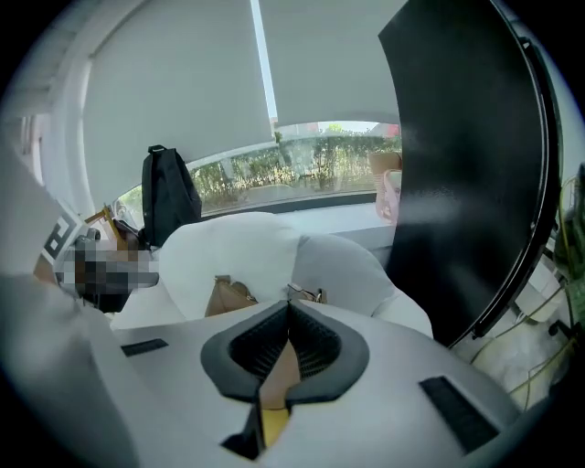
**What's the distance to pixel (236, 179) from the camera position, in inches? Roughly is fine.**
around 30 inches

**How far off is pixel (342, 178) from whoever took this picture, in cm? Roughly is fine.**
around 74 centimetres

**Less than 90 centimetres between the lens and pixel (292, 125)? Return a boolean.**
true

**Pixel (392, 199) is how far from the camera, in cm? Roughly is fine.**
around 45 centimetres

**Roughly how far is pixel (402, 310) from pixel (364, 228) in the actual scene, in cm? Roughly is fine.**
around 29 centimetres

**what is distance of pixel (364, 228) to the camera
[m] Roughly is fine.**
around 0.46 metres

